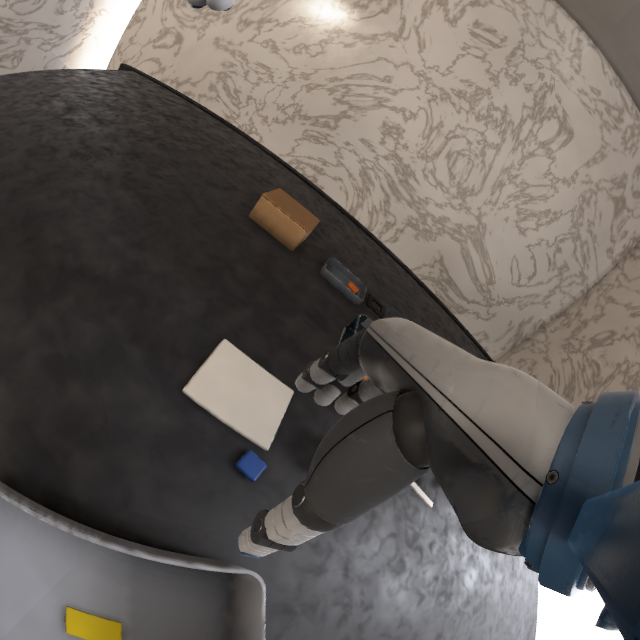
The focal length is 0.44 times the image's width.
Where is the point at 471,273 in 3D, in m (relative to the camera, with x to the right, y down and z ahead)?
(0.710, -0.218, 1.177)

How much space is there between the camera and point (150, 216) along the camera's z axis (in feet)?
1.297

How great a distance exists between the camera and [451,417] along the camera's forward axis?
7.9 centimetres

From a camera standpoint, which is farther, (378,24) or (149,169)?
(378,24)

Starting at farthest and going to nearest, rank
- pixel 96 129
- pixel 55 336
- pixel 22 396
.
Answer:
pixel 96 129
pixel 55 336
pixel 22 396

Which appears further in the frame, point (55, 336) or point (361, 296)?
point (361, 296)

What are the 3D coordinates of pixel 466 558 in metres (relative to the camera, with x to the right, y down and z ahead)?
(0.287, 0.468, 0.357)

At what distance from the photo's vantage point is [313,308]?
0.532m

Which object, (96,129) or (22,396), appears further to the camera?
(96,129)

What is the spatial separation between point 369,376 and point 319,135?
1.194 meters

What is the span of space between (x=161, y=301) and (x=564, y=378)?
144.7 cm

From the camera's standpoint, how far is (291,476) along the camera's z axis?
0.983 ft

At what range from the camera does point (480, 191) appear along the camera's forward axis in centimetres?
97.1

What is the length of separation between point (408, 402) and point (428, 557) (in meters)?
0.446

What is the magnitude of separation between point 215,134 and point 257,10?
773mm

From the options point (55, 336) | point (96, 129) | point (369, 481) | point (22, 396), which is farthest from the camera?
point (96, 129)

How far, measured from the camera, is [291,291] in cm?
52.0

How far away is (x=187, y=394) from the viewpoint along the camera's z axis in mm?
279

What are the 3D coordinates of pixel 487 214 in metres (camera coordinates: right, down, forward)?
(0.726, -0.457, 1.013)

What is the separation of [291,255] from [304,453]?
41.2 centimetres

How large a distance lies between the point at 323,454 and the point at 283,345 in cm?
32.3

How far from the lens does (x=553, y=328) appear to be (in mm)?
1115

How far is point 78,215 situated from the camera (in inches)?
11.60
